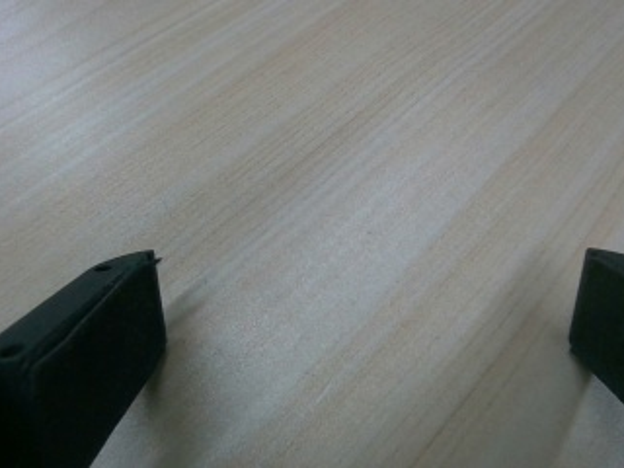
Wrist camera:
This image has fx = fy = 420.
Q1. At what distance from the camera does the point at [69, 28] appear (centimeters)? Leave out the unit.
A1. 15.3

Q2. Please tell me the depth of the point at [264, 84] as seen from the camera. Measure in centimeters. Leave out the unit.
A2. 13.7

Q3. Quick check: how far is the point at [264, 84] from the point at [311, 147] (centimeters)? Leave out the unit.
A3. 3.0

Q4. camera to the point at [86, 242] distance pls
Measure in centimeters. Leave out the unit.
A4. 11.1

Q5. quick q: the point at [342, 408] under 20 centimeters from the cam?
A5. yes

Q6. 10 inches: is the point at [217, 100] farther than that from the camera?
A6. no

